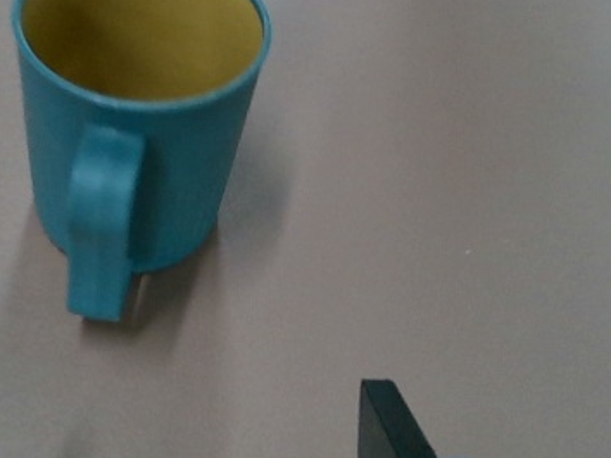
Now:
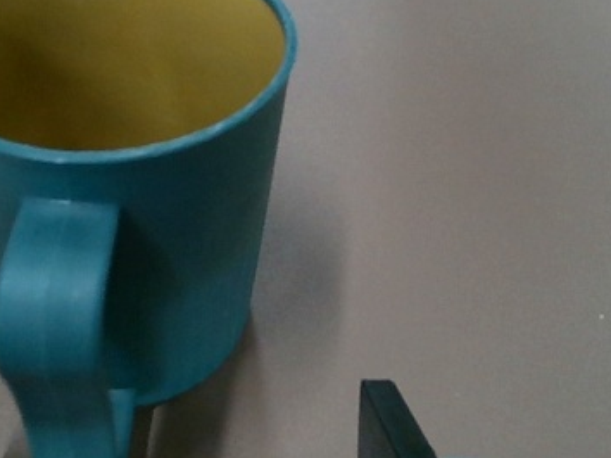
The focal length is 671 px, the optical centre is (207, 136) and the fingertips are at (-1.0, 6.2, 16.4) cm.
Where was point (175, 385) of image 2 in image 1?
[159, 261]
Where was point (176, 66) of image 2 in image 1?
[185, 39]
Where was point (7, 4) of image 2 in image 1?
out of view
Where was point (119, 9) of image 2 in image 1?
out of view
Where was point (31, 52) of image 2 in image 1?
[84, 15]
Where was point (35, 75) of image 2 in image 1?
[82, 33]
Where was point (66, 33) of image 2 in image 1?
[109, 5]
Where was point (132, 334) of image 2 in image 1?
[139, 224]
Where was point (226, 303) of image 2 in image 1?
[202, 212]
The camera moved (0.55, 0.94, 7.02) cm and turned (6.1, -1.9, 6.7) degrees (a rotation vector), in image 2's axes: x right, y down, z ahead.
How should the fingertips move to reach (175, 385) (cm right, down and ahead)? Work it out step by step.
Match in image 1: (159, 261)
Lens distortion: small
Without the rotation = (159, 261) rotated by (-6.1, 1.9, -6.7) degrees = (200, 340)
Shift in y = 340 − 385 = -45 px
Pixels from centre = 340 − 136 = 204 px
Depth = (focal length × move down − pixels from centre × move ahead) ÷ shift = (671 × 0.94 − 204 × 7.02) ÷ (-45) = (630.74 − 1432.08) ÷ (-45) = -801.34 ÷ (-45) = 17.8 cm
Right of the camera = (x − centre x) × depth ÷ focal length = (175 − 207) × 17.8 ÷ 671 = -0.8 cm
Down from the camera = (y − centre y) × depth ÷ focal length = (385 − 136) × 17.8 ÷ 671 = 6.6 cm
From the fingertips = (right, down, depth) − fingertips = (-0.8, 6.6, 17.8) − (-1.0, 6.2, 16.4) = (0.2, 0.4, 1.4) cm
Is that point where the fingertips would close? maybe
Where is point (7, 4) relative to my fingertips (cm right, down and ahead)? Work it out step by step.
Match in image 1: out of view, so can't triangulate
Depth ≈ 16.0 cm
Right of the camera = (x − centre x) × depth ÷ focal length = (7 − 207) × 16.0 ÷ 671 = -4.8 cm
Down from the camera = (y − centre y) × depth ÷ focal length = (4 − 136) × 16.0 ÷ 671 = -3.1 cm
From the fingertips = (right, down, depth) − fingertips = (-4.8, -3.1, 16.0) − (-1.0, 6.2, 16.4) = (-3.8, -9.3, -0.4) cm
Is that point where the fingertips would close? no
